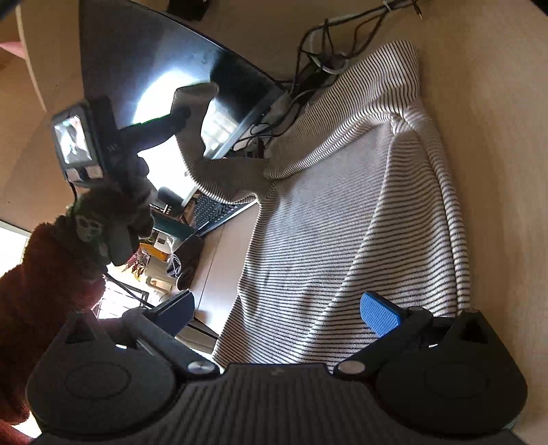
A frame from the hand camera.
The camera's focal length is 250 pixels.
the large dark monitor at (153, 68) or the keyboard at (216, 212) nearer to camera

It looks like the large dark monitor is nearer.

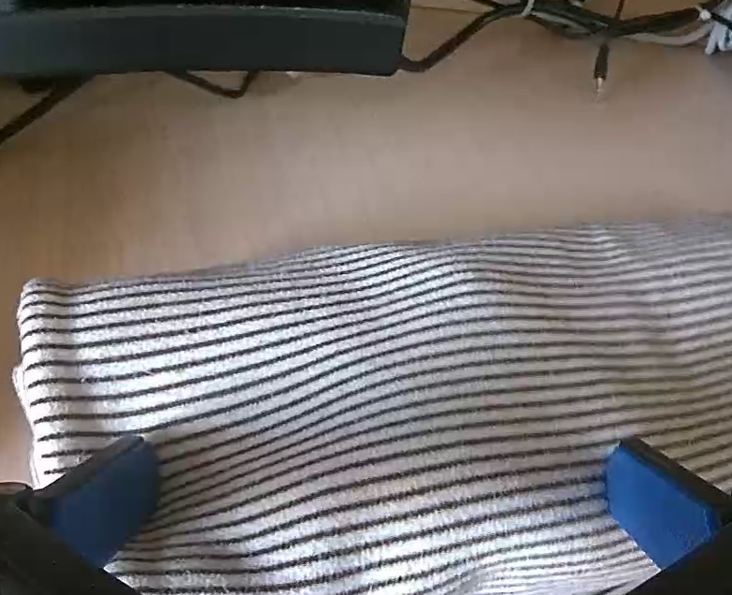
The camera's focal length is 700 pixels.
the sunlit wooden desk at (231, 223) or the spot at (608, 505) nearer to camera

It looks like the spot at (608, 505) is nearer.

